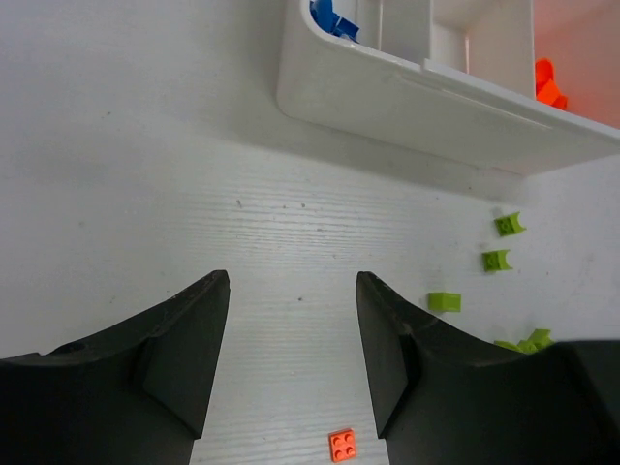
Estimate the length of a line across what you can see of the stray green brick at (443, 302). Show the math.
Actual span ≈ 2.2 cm
Edge pixels: (428, 302), (460, 302)
Span in the image = 460 - 428 = 32 px
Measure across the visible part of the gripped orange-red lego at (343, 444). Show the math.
Actual span ≈ 1.6 cm
Edge pixels: (330, 447), (354, 443)
Span in the image = sqrt((354 - 330)^2 + (447 - 443)^2) = 24 px
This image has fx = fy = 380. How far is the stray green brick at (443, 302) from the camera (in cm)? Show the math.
Distance = focal length * actual span / span in the image = 380 * 2.2 / 32 = 26.1 cm
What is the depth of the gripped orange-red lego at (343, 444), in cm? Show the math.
Distance = focal length * actual span / span in the image = 380 * 1.6 / 24 = 25.3 cm
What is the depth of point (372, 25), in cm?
29.9
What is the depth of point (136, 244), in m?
0.22
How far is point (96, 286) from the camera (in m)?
0.21
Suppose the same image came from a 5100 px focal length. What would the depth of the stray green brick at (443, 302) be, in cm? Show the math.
Distance = focal length * actual span / span in the image = 5100 * 2.2 / 32 = 350.6 cm
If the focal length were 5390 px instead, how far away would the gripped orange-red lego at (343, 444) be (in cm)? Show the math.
Distance = focal length * actual span / span in the image = 5390 * 1.6 / 24 = 359.3 cm
